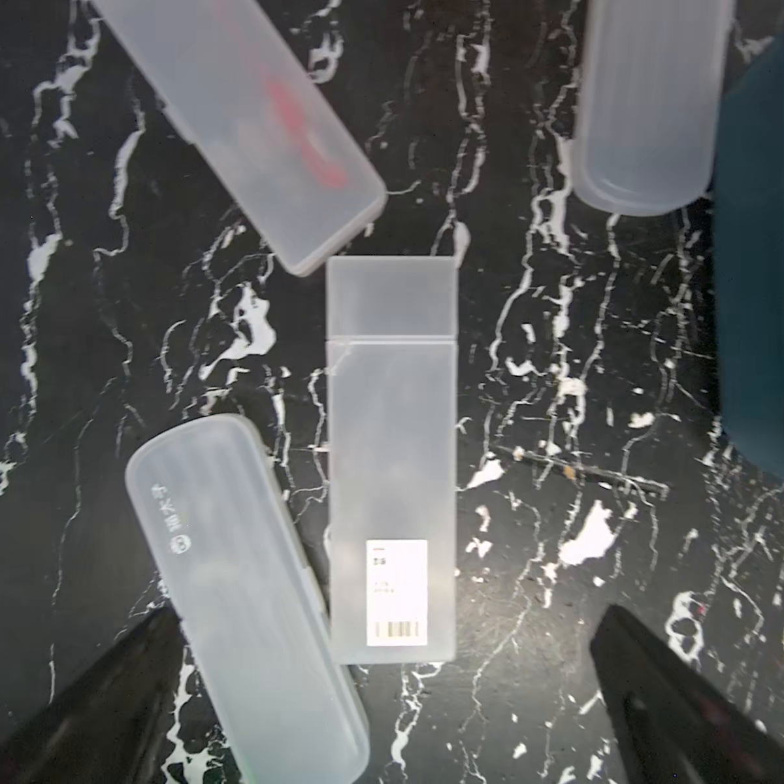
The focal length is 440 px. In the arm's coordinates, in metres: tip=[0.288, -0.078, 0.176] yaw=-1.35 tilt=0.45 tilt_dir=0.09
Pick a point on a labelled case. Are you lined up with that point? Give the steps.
Labelled case: at (391, 460)
Where the gripper would land: (375, 475)
Error right in the image ≈ 0.008 m
Error up in the image ≈ 0.008 m
Image right, in the arm's axes = (cos(yaw), sin(yaw)) = (cos(-1.35), sin(-1.35)) = (0.219, -0.976)
Image up, in the arm's axes = (-sin(yaw), cos(yaw)) = (0.976, 0.219)
Move = error right * image right + error up * image up = 0.008 * (0.219, -0.976) + 0.008 * (0.976, 0.219) = (0.010, -0.006) m
Goal = tip + move = (0.288, -0.078) + (0.010, -0.006) = (0.298, -0.084) m
Length of the move = sqrt(0.010^2 + (-0.006)^2) = 0.012 m
Lined up (within 0.02 m)? 0.012 < 0.02, so yes
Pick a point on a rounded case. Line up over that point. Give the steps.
Rounded case: at (240, 590)
Where the gripper would land: (375, 475)
Error right in the image ≈ -0.076 m
Error up in the image ≈ -0.062 m
Image right, in the arm's axes = (cos(yaw), sin(yaw)) = (cos(-1.35), sin(-1.35)) = (0.219, -0.976)
Image up, in the arm's axes = (-sin(yaw), cos(yaw)) = (0.976, 0.219)
Move = error right * image right + error up * image up = -0.076 * (0.219, -0.976) + (-0.062) * (0.976, 0.219) = (-0.077, 0.061) m
Goal = tip + move = (0.288, -0.078) + (-0.077, 0.061) = (0.211, -0.017) m
Length of the move = sqrt((-0.077)^2 + 0.061^2) = 0.098 m
Lined up to begin with (within 0.02 m)? 0.098 >= 0.02, so no
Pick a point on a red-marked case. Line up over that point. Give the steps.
Red-marked case: at (248, 121)
Where the gripper would land: (375, 475)
Error right in the image ≈ -0.064 m
Error up in the image ≈ 0.175 m
Image right, in the arm's axes = (cos(yaw), sin(yaw)) = (cos(-1.35), sin(-1.35)) = (0.219, -0.976)
Image up, in the arm's axes = (-sin(yaw), cos(yaw)) = (0.976, 0.219)
Move = error right * image right + error up * image up = -0.064 * (0.219, -0.976) + 0.175 * (0.976, 0.219) = (0.157, 0.101) m
Goal = tip + move = (0.288, -0.078) + (0.157, 0.101) = (0.445, 0.023) m
Length of the move = sqrt(0.157^2 + 0.101^2) = 0.187 m
Lined up to begin with (within 0.02 m)? 0.187 >= 0.02, so no
